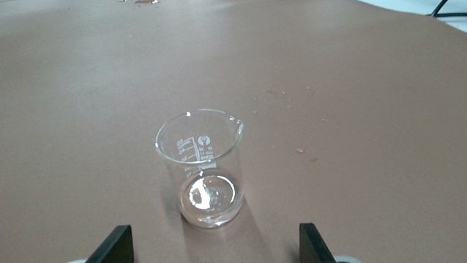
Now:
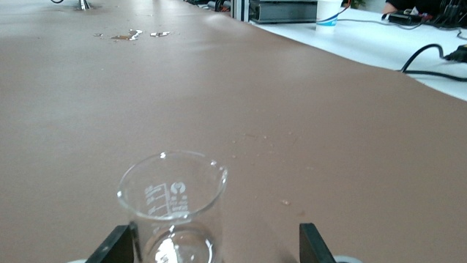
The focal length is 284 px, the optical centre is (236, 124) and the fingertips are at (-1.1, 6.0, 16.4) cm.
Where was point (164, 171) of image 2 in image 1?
[191, 127]
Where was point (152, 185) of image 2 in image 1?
[182, 139]
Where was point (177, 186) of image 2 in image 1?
[203, 139]
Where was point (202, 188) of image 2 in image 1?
[223, 139]
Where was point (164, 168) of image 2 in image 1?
[191, 125]
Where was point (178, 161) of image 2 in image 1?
[202, 118]
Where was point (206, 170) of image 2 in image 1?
[226, 124]
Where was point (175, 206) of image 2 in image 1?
[203, 156]
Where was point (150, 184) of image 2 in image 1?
[181, 138]
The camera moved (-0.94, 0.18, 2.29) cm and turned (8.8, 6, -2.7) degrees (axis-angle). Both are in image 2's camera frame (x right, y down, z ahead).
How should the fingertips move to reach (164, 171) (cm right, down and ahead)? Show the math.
Match in image 1: (191, 127)
Lens distortion: small
With the camera's turn undone = (191, 127) rotated by (-8.8, -6, 2.7) degrees = (158, 169)
Shift in x = 158 - 164 = -6 px, too small to triangulate
Estimated depth ~ 18.7 cm
Right of the camera = (x - centre x) * depth / focal length = (164 - 236) * 18.7 / 284 = -4.7 cm
Down from the camera = (y - centre y) * depth / focal length = (171 - 124) * 18.7 / 284 = 3.1 cm
From the fingertips = (right, down, depth) - fingertips = (-4.7, 3.1, 18.7) - (-1.1, 6.0, 16.4) = (-3.6, -2.9, 2.3) cm
If I closed now, would that point be between the fingertips? no
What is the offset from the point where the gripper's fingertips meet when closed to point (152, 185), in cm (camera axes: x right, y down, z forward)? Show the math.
Match in image 1: (182, 139)
Lens distortion: small
With the camera's turn undone = (182, 139) rotated by (-8.8, -6, 2.7) degrees = (147, 181)
Shift in x = 147 - 152 = -5 px, too small to triangulate
Estimated depth ~ 17.7 cm
Right of the camera = (x - centre x) * depth / focal length = (152 - 236) * 17.7 / 284 = -5.2 cm
Down from the camera = (y - centre y) * depth / focal length = (185 - 124) * 17.7 / 284 = 3.8 cm
From the fingertips = (right, down, depth) - fingertips = (-5.2, 3.8, 17.7) - (-1.1, 6.0, 16.4) = (-4.1, -2.2, 1.3) cm
If I closed now, would that point be between the fingertips? no
